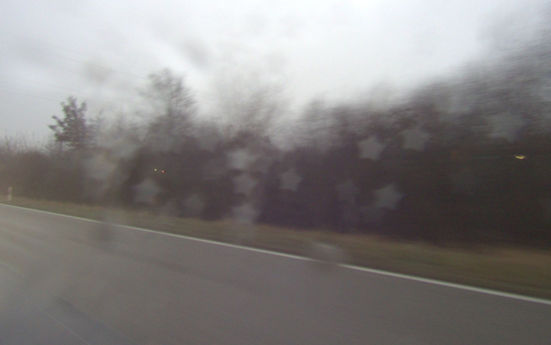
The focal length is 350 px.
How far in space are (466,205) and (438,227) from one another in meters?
1.28

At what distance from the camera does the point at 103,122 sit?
22.2 metres

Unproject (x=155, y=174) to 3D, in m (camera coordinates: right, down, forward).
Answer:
(-6.33, 0.08, 18.31)

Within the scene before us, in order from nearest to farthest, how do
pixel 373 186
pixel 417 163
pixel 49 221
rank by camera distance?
pixel 417 163 < pixel 373 186 < pixel 49 221

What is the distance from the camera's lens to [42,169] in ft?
105

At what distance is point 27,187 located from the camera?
31.1 m

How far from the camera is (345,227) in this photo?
10.6 m

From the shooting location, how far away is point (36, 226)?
10870 millimetres

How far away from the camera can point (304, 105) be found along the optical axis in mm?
15864

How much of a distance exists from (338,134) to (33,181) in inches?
1106

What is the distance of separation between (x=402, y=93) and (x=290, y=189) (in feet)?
15.1

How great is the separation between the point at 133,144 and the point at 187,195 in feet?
26.5

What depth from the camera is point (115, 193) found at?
20316 mm

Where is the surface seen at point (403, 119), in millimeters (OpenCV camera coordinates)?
(3711, -1499, 10333)

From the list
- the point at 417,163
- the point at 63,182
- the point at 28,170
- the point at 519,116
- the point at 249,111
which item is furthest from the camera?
the point at 28,170

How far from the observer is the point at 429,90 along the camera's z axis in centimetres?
980

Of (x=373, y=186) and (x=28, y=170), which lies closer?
(x=373, y=186)

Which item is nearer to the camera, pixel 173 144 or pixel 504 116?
pixel 504 116

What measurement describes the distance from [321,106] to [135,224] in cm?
866

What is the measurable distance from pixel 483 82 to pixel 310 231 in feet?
24.9

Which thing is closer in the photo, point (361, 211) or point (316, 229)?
point (361, 211)

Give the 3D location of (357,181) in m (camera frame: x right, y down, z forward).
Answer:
(2.52, 0.26, 10.97)

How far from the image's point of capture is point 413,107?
1030 cm
